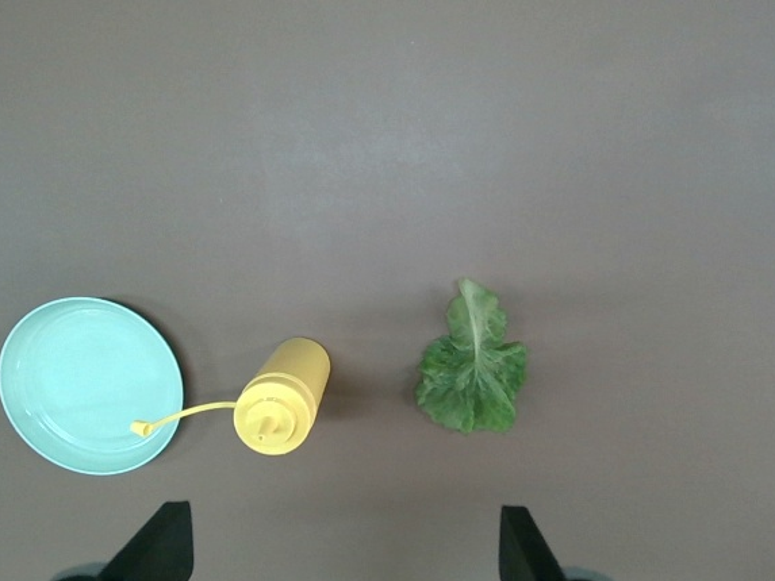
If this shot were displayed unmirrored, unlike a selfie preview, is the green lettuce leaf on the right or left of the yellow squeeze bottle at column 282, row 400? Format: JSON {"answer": "right"}
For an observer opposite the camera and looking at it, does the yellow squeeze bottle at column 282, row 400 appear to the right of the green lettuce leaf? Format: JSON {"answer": "yes"}
